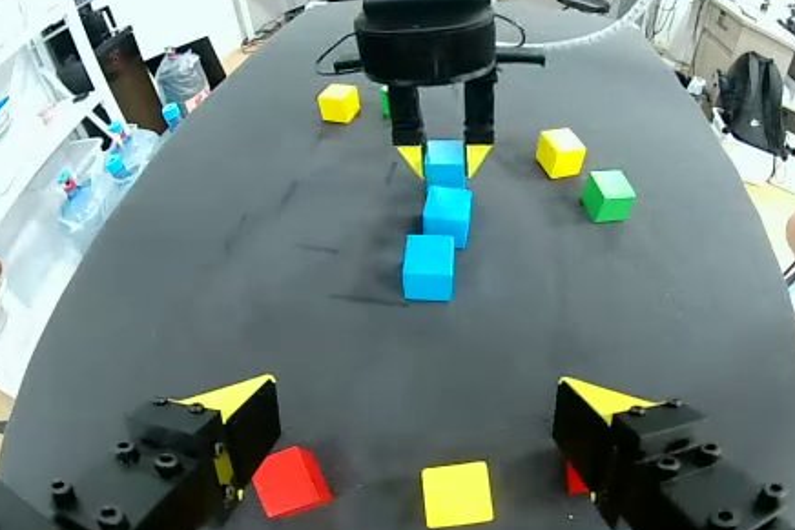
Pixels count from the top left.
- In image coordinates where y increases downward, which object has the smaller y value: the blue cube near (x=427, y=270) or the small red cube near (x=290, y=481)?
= the blue cube
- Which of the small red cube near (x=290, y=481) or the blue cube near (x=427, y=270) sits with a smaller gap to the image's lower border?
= the small red cube
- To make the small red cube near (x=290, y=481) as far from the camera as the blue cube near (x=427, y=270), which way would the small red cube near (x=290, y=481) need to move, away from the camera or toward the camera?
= away from the camera
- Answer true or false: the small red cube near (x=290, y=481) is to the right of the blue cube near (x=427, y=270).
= false
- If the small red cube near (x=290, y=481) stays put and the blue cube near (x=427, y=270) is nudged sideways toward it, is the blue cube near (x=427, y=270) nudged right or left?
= left
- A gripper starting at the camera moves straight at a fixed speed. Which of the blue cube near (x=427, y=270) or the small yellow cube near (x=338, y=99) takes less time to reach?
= the blue cube
